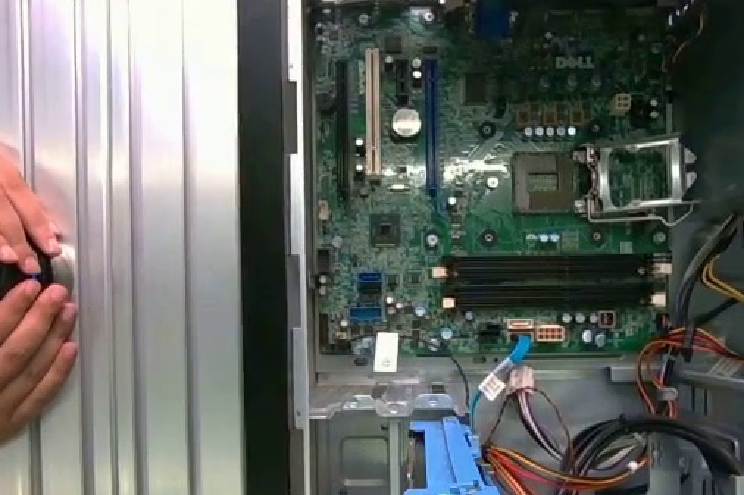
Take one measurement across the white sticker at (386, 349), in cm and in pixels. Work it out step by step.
Actual size ≈ 2.4 cm
Endpoints: (386, 332), (386, 372)
Size in the image = 372 − 332 = 40 px
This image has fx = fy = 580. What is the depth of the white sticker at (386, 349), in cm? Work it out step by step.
Depth = focal length × actual size ÷ size in the image = 580 × 2.4 ÷ 40 = 34.8 cm
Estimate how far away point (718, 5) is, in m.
0.34
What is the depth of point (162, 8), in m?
0.42
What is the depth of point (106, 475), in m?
0.42
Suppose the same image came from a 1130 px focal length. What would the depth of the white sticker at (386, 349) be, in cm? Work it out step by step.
Depth = focal length × actual size ÷ size in the image = 1130 × 2.4 ÷ 40 = 67.8 cm
